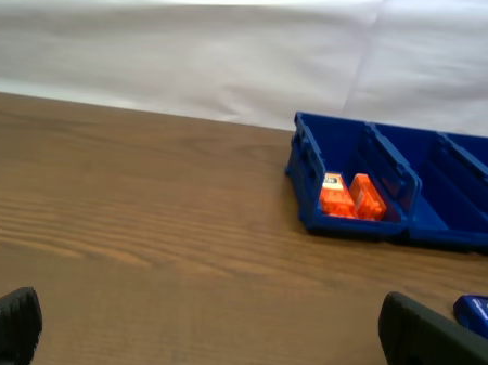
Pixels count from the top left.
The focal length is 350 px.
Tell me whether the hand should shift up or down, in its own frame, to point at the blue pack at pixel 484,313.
Down
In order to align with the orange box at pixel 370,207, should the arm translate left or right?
Right
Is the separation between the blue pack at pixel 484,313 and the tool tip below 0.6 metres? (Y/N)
Y
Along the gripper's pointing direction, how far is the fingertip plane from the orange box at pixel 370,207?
10.2 inches
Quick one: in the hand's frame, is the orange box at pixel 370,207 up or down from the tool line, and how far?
Down by 4.5 inches
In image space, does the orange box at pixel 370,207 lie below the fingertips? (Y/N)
N
